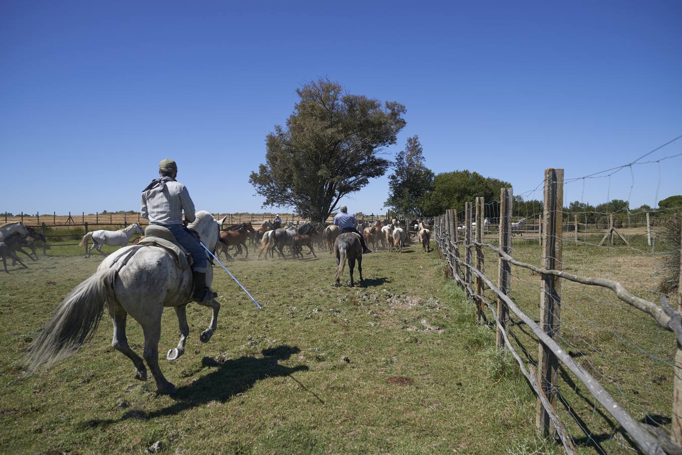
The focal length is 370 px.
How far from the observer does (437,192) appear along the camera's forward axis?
4756 centimetres

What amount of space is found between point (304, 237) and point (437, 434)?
1605 cm

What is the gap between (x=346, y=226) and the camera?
37.7 feet

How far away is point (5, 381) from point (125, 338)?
192cm

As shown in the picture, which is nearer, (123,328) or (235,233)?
(123,328)

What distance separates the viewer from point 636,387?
4.09 metres

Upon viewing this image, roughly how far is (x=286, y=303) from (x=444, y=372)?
187 inches

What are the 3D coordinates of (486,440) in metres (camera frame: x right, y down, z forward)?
(1.30, 1.90, 3.30)

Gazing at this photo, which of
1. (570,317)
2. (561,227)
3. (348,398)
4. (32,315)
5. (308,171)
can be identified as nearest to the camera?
(561,227)

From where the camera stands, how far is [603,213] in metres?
2.62

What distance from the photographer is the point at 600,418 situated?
354 centimetres

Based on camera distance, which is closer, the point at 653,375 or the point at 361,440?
the point at 361,440

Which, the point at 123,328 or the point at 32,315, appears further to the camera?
the point at 32,315

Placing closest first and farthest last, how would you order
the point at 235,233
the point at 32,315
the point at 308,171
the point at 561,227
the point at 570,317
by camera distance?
the point at 561,227 < the point at 570,317 < the point at 32,315 < the point at 235,233 < the point at 308,171

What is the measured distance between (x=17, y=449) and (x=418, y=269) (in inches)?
482

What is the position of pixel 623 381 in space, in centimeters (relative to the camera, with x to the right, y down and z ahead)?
(320, 175, 420)

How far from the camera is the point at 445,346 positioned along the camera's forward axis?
224 inches

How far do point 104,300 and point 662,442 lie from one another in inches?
188

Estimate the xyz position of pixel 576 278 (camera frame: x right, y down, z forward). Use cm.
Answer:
(167, 36, 262)

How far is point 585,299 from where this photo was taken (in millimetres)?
8047

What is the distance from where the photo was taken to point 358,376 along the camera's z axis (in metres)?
4.68

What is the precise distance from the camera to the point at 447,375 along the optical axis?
15.2 ft

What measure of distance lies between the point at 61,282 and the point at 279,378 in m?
11.2
